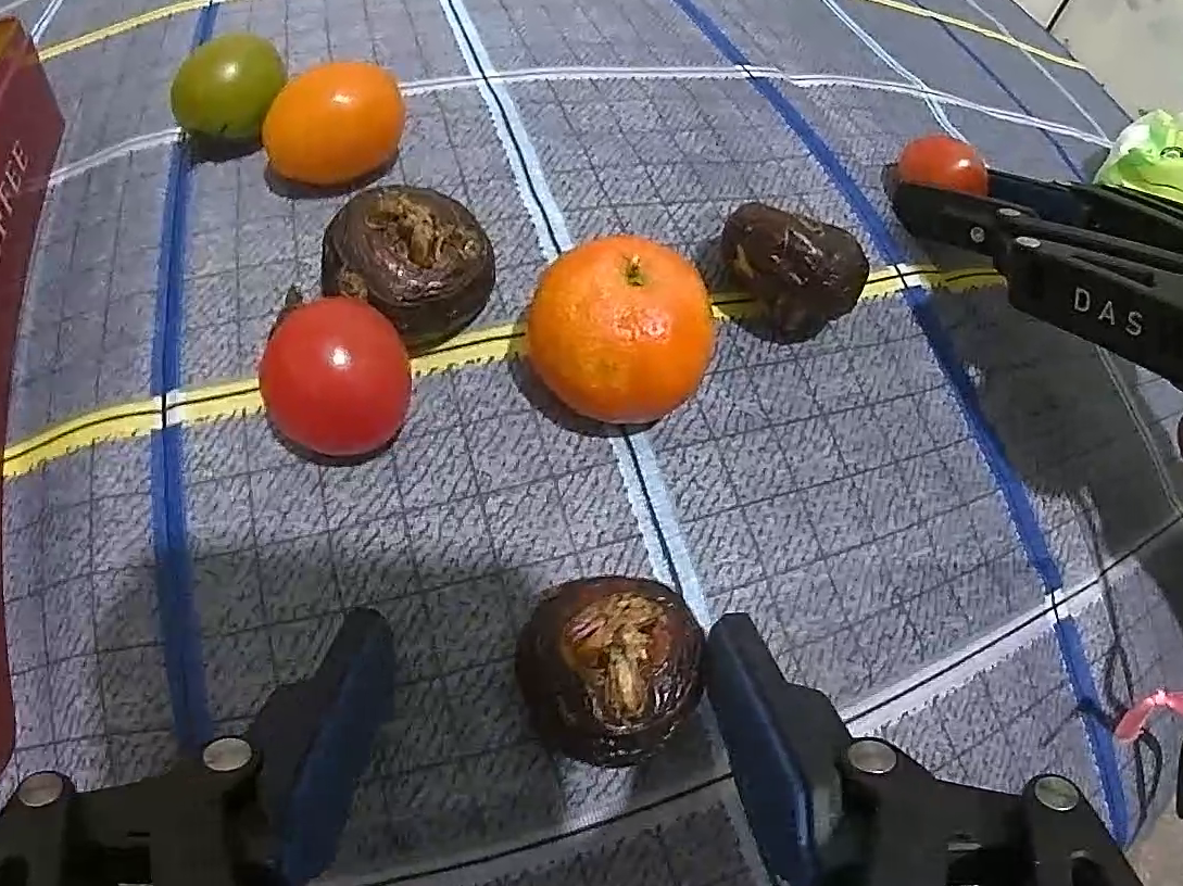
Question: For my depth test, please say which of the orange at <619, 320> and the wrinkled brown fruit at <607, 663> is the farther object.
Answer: the orange

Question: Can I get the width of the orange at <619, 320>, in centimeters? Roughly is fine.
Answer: around 4 cm

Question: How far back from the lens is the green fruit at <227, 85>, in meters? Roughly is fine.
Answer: around 0.15 m

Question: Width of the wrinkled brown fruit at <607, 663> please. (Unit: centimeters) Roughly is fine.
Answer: around 3 cm

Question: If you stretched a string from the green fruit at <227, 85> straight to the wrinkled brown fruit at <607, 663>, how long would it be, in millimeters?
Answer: around 176 mm

